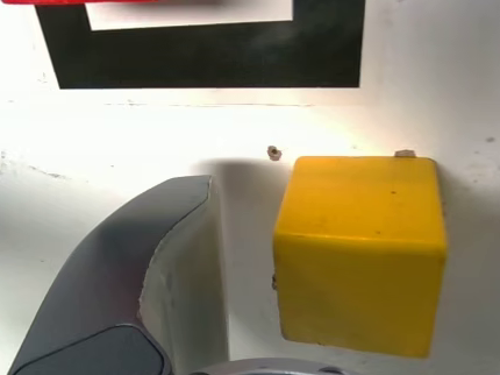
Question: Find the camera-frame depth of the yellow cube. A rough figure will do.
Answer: 4 inches

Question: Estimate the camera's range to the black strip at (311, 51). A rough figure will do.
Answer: 5 inches

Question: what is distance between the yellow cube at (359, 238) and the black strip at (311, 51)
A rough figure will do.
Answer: 2 inches

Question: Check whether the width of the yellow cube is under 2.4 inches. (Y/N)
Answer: Y

